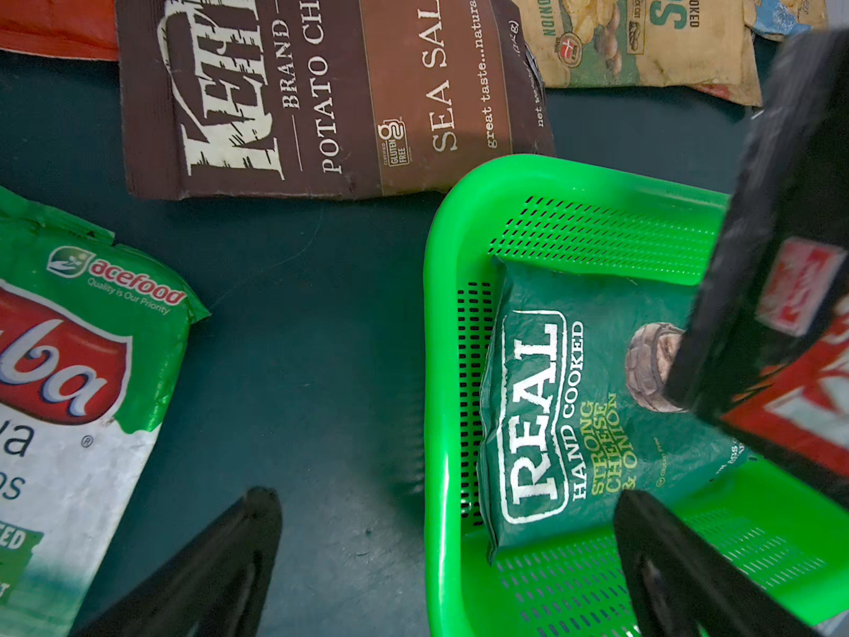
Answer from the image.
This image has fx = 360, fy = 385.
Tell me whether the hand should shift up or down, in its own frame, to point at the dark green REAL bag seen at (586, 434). down
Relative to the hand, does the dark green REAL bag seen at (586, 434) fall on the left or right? right
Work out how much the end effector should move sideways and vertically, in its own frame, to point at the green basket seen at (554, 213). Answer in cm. 6.8 cm right and 3.6 cm up
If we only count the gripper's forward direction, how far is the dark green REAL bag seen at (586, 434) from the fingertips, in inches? 5.3 in
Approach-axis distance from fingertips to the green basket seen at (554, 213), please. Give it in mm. 167 mm
